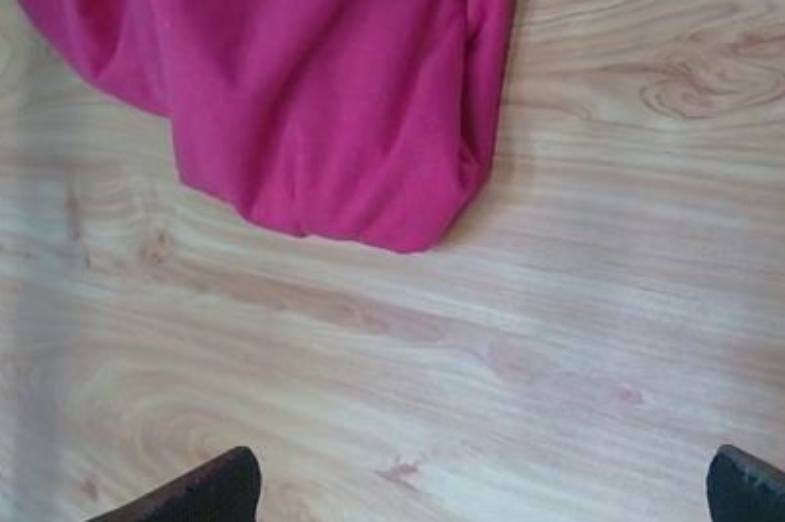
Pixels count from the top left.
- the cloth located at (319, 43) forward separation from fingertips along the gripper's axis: 0.17m
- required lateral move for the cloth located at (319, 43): Left
